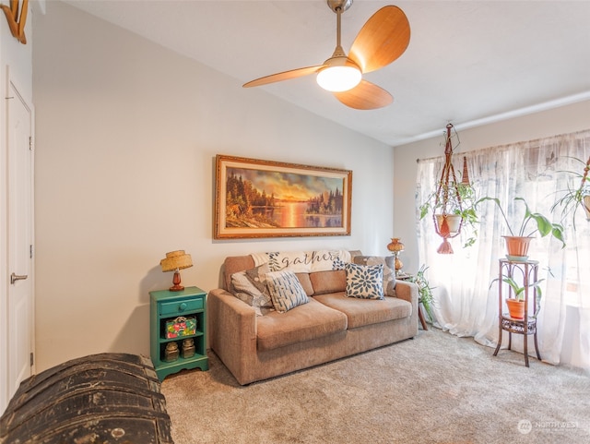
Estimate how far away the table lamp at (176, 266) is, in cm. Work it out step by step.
Endpoints: (176, 250), (176, 291)
Actual size ≈ 35.9 cm
Apparent size = 291 - 250 = 41 px
Focal length ≈ 300 px
Depth = focal length × actual size / apparent size = 300 × 35.9 / 41 = 262.7 cm
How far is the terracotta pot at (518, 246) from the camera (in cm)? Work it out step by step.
Endpoints: (503, 238), (533, 238)
Actual size ≈ 28.8 cm
Apparent size = 533 - 503 = 30 px
Depth = focal length × actual size / apparent size = 300 × 28.8 / 30 = 288.0 cm
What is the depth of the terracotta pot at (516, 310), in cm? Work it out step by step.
Endpoints: (515, 298), (515, 319)
Actual size ≈ 19.4 cm
Apparent size = 319 - 298 = 21 px
Depth = focal length × actual size / apparent size = 300 × 19.4 / 21 = 277.1 cm
